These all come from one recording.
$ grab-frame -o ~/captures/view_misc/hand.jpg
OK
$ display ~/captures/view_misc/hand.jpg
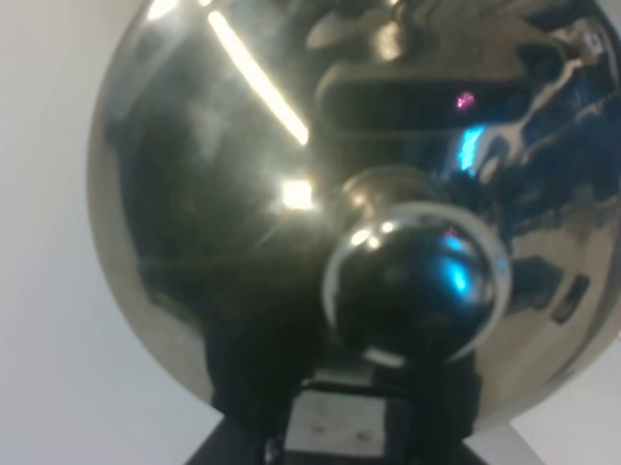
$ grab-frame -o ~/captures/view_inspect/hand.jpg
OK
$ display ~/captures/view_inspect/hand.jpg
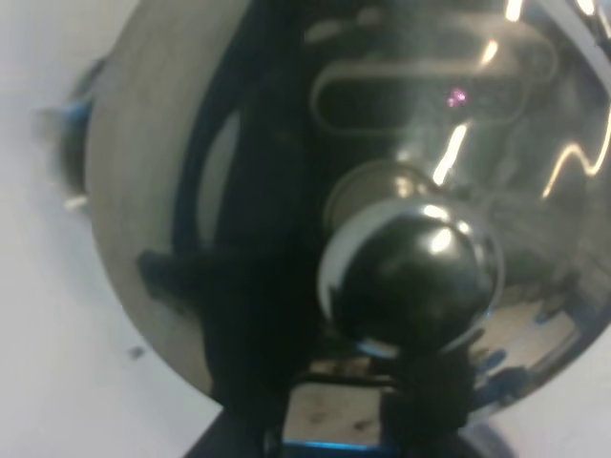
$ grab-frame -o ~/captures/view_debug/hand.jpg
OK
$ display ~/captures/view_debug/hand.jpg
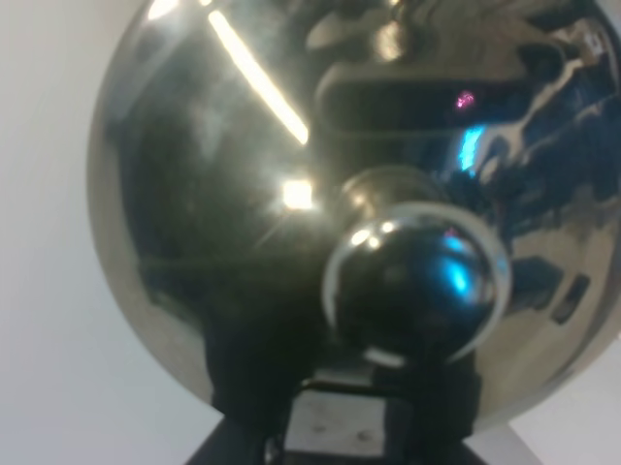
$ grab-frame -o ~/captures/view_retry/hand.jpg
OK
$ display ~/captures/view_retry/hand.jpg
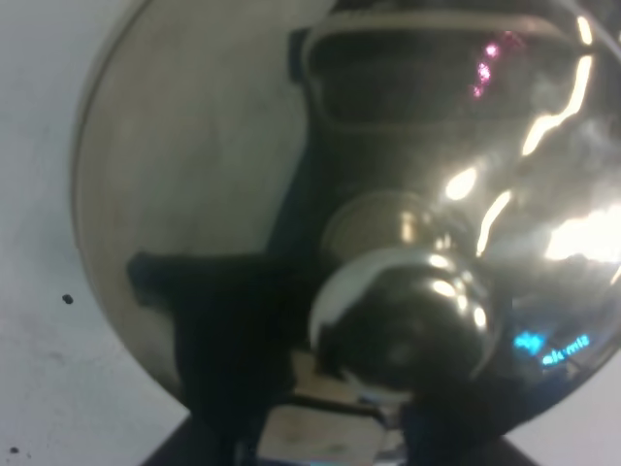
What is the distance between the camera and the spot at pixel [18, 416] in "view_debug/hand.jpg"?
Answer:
around 31.3cm
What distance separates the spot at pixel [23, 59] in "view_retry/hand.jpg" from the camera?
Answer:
around 15.2cm
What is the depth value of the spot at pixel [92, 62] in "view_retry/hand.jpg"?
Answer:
around 15.2cm
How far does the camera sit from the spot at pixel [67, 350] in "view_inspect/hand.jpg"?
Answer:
around 30.3cm
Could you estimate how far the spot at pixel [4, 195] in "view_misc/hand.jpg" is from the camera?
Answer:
around 30.4cm
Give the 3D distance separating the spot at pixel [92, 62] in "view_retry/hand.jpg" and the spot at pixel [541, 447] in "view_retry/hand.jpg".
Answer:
around 18.5cm
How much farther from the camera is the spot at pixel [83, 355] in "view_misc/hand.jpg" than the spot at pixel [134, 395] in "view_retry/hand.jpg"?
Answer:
12.6cm
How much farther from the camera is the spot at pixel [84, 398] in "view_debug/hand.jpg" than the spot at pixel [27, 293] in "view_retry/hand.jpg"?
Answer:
14.2cm
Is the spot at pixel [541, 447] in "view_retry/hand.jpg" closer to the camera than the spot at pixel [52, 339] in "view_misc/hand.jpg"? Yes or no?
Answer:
yes
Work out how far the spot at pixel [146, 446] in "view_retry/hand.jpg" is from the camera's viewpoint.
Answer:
around 19.8cm
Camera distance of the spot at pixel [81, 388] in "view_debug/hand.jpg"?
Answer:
around 31.7cm
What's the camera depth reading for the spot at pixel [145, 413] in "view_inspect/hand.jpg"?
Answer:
around 30.0cm
